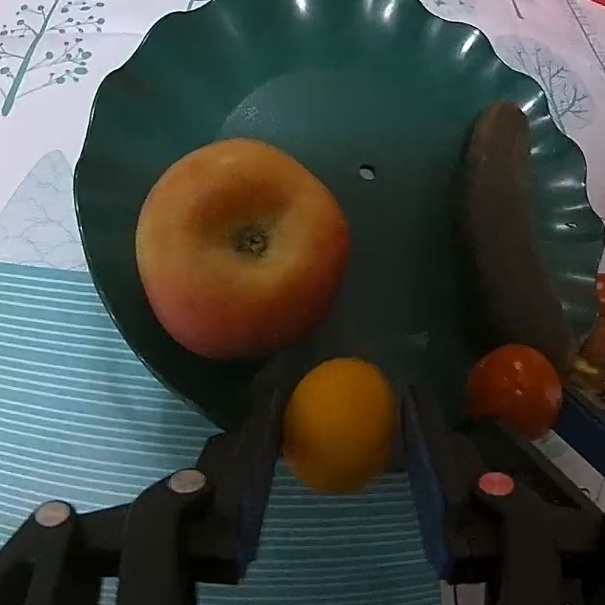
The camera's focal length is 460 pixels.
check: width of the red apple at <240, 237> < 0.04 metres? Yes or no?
no
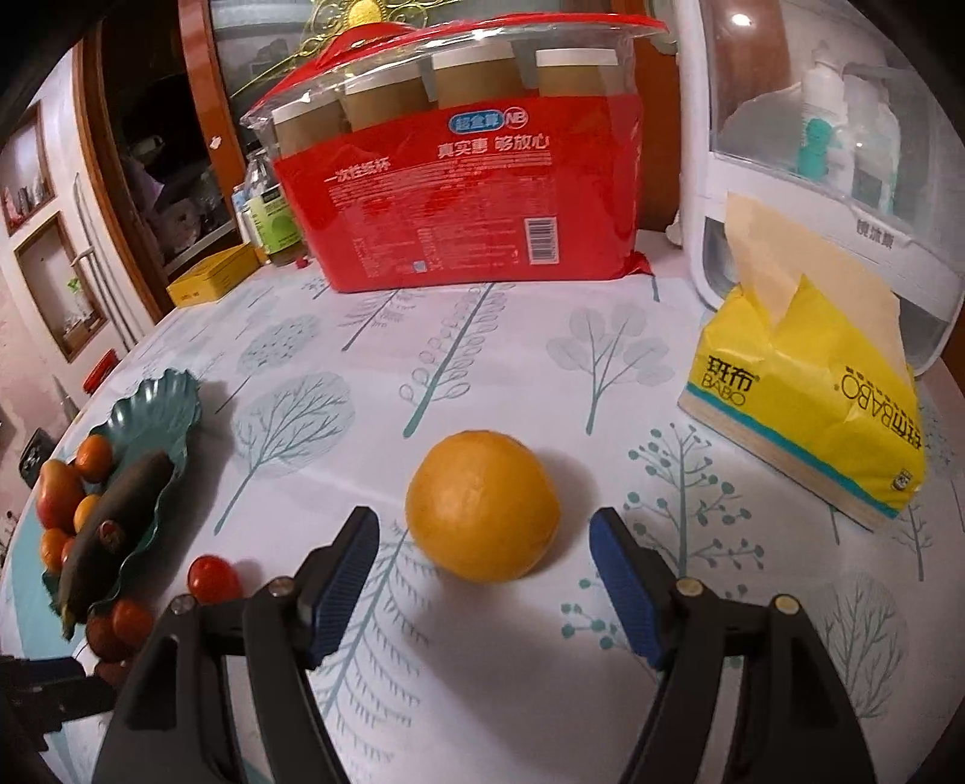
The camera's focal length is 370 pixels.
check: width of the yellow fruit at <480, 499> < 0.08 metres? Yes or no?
yes
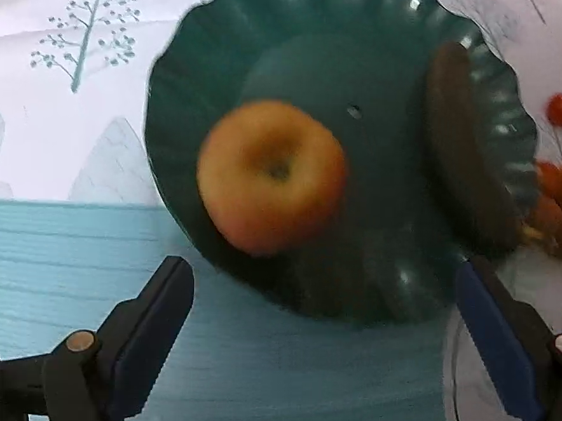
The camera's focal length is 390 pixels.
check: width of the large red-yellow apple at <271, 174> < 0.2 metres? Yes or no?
yes
